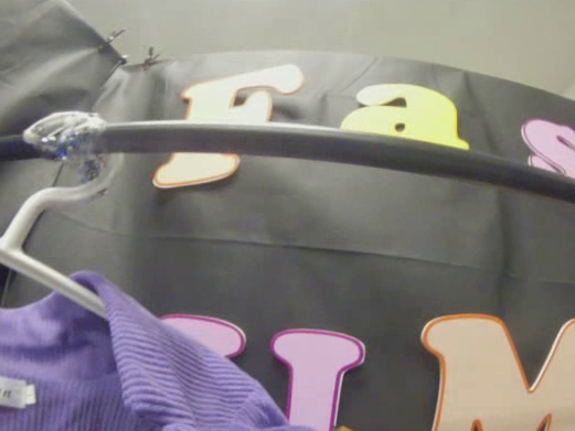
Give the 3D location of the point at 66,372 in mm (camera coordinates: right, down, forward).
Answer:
(-120, 85, 143)

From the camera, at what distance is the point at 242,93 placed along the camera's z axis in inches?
28.51

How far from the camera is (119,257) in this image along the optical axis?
53.6 cm

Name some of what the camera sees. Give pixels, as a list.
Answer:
- white hanger (7, 255)
- clear clip (65, 135)

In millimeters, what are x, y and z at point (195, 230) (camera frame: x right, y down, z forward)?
(-144, 24, 546)

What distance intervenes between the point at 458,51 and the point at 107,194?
5.507 ft

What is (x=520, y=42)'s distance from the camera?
1322 millimetres

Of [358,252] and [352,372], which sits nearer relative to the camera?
[352,372]

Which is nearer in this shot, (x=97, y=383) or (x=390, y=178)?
(x=97, y=383)

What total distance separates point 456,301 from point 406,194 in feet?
0.675

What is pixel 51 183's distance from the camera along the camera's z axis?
584mm

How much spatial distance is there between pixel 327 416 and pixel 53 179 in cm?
67.5

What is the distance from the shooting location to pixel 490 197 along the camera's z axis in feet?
1.708

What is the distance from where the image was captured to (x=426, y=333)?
15.33 inches

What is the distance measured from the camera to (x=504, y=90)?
2.311 ft

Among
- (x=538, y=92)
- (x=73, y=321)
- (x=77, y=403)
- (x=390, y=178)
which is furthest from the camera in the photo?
(x=538, y=92)

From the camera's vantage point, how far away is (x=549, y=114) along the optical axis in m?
0.653

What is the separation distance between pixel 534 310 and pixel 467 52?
1.602 metres
